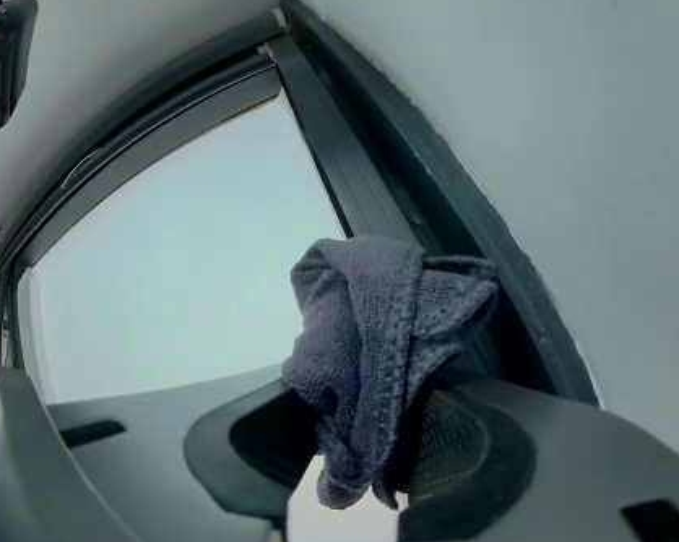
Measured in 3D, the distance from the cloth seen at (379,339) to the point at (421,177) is 8 cm.
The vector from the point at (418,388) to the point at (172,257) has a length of 38 cm.
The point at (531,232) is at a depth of 8 cm.
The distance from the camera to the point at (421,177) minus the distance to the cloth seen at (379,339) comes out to 3 cm.
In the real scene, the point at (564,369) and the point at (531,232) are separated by 6 cm, point to point.
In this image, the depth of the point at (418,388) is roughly 8 cm.
